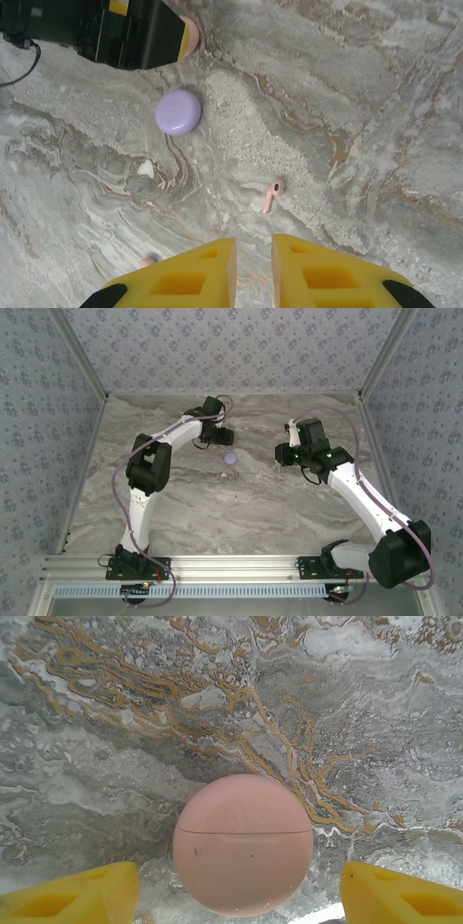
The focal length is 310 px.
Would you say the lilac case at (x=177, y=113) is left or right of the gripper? left
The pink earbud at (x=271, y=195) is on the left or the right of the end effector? right
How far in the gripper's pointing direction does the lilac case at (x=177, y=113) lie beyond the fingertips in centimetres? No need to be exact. 22
